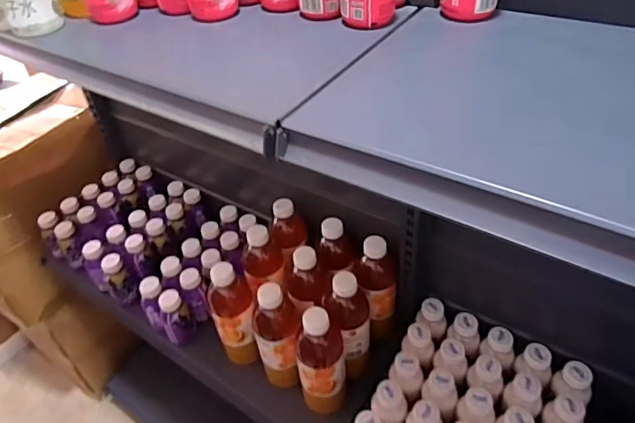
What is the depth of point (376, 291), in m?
0.834
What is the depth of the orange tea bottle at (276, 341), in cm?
80.8
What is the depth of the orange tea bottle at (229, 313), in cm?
86.1
